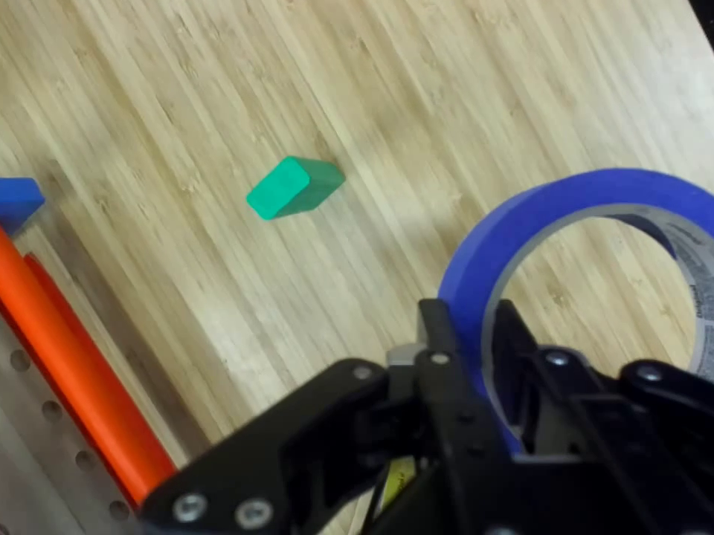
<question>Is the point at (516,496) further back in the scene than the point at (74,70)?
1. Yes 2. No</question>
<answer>2.</answer>
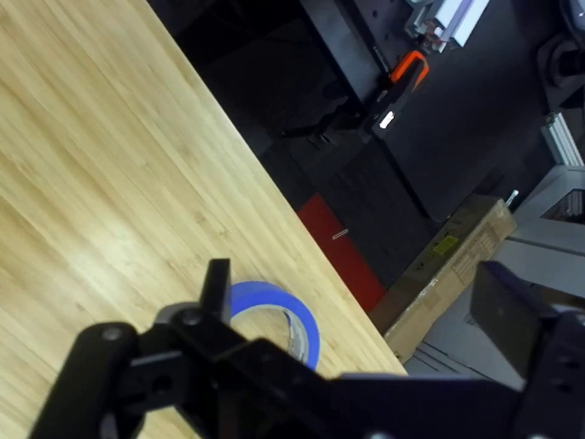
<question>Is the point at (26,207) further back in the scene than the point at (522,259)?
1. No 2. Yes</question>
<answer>1.</answer>
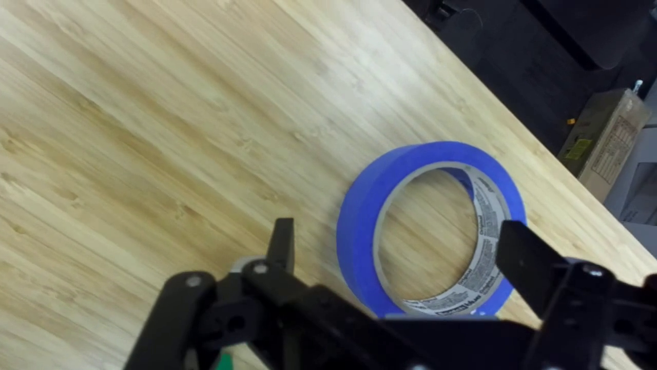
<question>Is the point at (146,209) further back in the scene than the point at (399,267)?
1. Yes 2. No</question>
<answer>2.</answer>
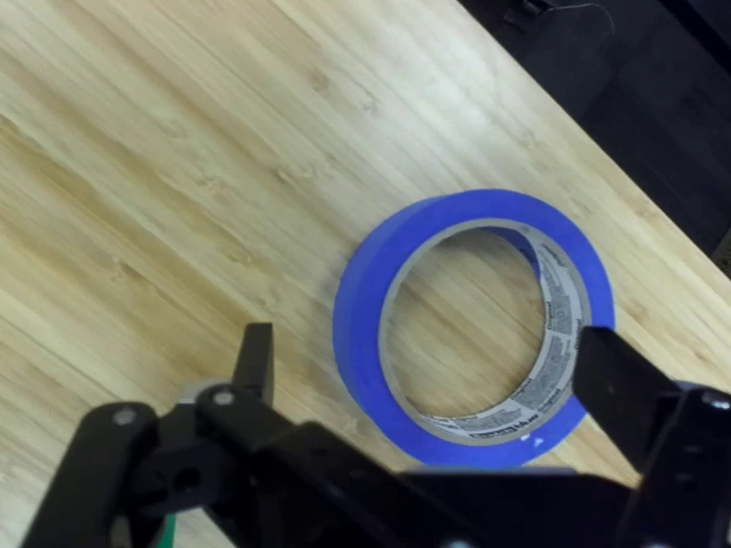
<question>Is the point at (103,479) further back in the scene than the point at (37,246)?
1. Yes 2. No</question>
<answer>2.</answer>
